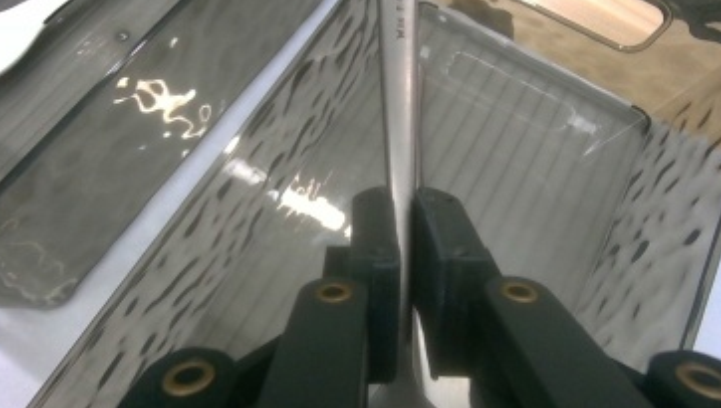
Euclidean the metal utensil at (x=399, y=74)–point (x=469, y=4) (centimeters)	18
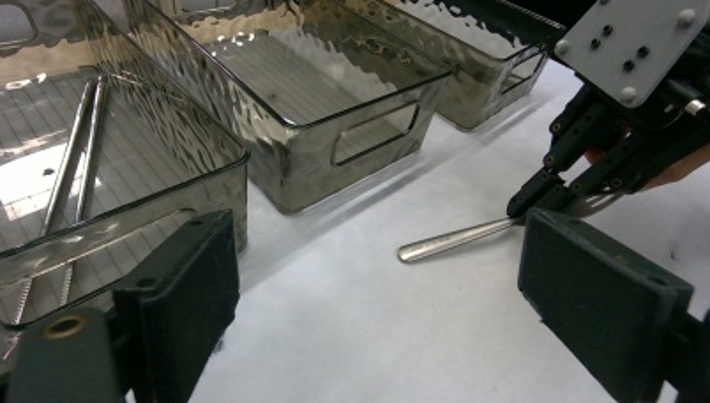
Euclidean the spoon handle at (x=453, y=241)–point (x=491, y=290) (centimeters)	4
